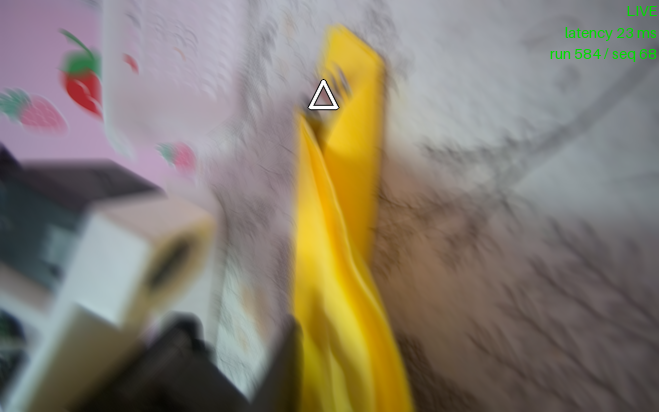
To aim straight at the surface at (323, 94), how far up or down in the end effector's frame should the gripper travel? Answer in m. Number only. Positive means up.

0.081

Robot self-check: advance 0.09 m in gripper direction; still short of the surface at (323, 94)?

no

